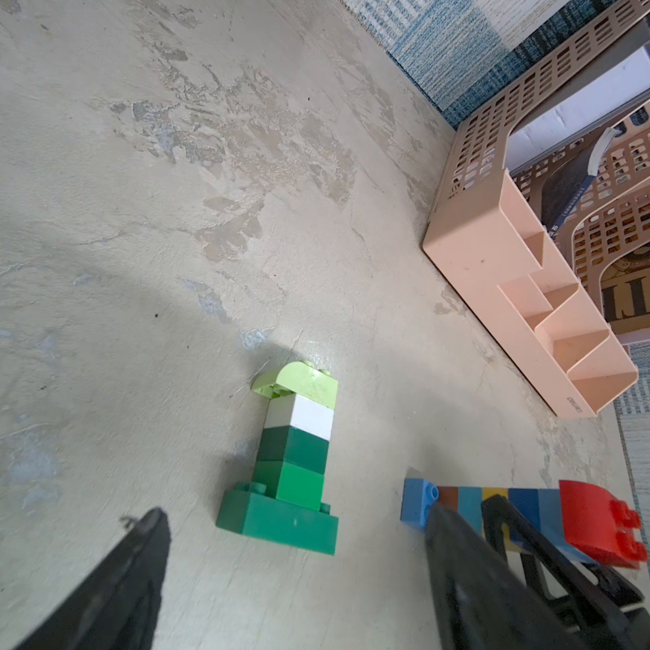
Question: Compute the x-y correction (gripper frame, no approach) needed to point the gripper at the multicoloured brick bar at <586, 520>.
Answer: Right 15.2 cm, down 9.3 cm.

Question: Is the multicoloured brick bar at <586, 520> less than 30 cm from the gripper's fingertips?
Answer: Yes.

